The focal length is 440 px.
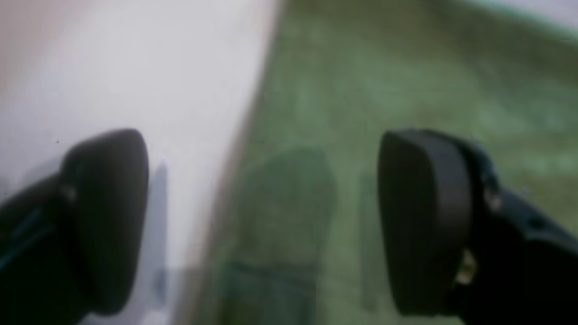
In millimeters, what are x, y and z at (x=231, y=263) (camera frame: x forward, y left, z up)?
(141, 19, -33)

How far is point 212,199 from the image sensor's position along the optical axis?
0.463 ft

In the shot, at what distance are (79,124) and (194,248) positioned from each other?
5.4 centimetres

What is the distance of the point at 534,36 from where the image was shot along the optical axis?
0.531 ft

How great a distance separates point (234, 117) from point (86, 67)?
0.050 metres

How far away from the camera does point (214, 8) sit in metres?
0.147

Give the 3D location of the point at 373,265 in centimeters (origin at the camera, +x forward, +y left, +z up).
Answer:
(14.7, -2.8, -3.5)

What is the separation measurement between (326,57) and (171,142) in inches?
2.36

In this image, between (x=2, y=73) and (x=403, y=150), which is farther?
(x=2, y=73)

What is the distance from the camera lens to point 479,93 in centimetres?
16.0

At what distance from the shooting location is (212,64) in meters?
0.145

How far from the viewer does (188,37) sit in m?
0.145

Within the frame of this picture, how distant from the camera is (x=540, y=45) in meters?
0.162

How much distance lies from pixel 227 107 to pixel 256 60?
0.73 inches

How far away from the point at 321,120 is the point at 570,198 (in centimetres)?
9.8

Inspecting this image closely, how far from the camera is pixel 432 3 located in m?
0.159

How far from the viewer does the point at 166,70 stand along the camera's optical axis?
142 millimetres

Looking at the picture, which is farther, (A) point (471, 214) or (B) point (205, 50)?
(B) point (205, 50)

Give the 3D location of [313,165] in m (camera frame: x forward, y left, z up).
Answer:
(0.147, -0.008, -0.001)

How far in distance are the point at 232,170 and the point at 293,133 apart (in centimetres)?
2.4

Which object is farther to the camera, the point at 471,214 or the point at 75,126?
the point at 75,126
